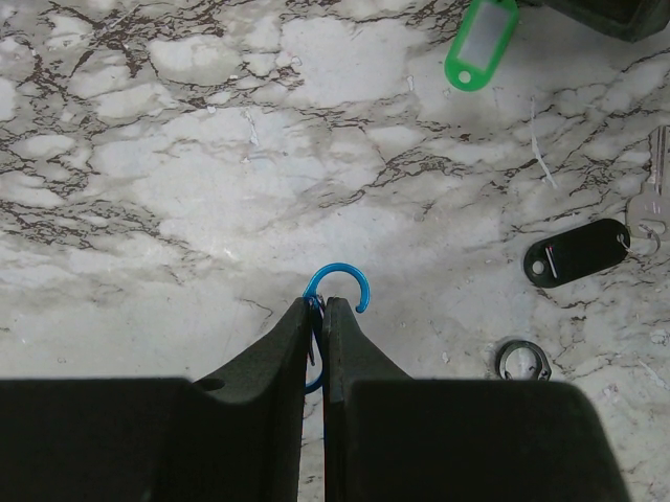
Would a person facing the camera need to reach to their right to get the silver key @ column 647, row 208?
no
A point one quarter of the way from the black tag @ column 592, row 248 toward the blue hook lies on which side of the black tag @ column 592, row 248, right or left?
left
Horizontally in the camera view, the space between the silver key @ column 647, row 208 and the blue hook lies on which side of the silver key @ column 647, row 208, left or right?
left
